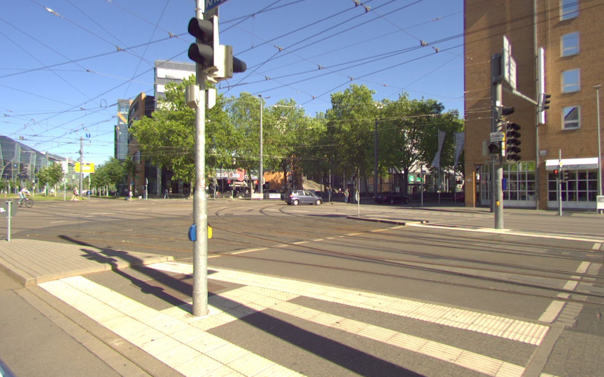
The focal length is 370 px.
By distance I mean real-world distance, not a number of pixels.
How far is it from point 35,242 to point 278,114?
67175 mm

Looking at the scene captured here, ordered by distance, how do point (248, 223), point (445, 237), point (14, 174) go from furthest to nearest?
point (14, 174) > point (248, 223) > point (445, 237)

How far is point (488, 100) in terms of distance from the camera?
32.5 meters

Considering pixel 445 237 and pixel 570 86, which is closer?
pixel 445 237

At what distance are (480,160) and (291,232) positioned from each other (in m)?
26.0

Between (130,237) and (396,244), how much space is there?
8.09 m

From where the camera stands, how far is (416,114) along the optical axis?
60.8 metres

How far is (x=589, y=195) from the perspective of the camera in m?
28.2

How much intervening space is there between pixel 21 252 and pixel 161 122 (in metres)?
51.5

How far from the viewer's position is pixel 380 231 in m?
13.1

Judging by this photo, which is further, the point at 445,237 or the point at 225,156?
the point at 225,156

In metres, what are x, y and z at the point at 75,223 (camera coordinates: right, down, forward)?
(-10.11, 1.52, 15.94)

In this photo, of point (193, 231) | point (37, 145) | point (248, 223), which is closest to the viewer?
point (193, 231)

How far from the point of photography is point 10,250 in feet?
25.3

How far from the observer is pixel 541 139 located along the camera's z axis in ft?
98.2

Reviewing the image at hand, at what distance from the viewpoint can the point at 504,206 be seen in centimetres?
3197

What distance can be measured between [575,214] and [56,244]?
3104cm

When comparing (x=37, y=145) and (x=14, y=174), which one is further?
(x=14, y=174)

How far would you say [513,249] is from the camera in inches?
365

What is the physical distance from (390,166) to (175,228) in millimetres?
38890

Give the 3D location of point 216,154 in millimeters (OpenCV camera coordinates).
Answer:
(-14947, -5820, 63302)

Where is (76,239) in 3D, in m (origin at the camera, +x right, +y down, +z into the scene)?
(-6.68, 1.46, 10.57)

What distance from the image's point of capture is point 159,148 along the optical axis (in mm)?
58571
